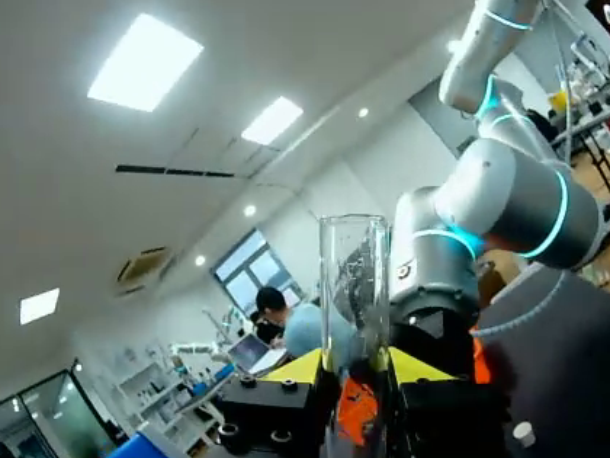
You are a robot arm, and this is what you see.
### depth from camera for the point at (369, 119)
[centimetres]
approx. 468.7 centimetres

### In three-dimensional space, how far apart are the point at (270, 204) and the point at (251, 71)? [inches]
approx. 127.5 inches

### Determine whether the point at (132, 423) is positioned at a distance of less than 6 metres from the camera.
yes

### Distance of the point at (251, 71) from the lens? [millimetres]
approx. 2271 millimetres

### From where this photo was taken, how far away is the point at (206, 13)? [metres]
approx. 1.488 metres

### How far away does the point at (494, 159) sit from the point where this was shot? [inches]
approx. 9.0 inches

